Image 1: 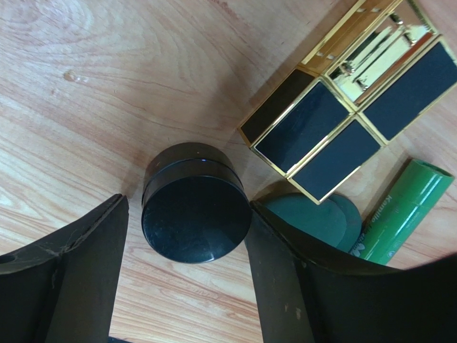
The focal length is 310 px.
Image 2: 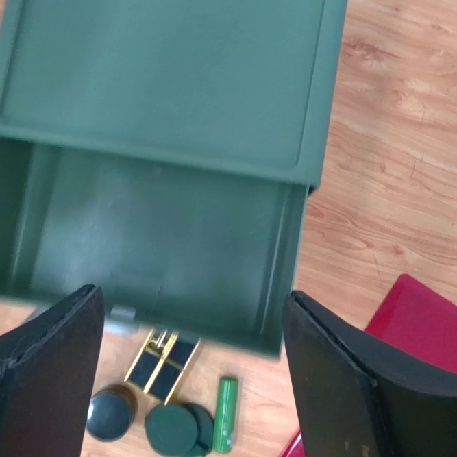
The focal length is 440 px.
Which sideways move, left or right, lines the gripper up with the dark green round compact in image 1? right
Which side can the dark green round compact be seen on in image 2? left
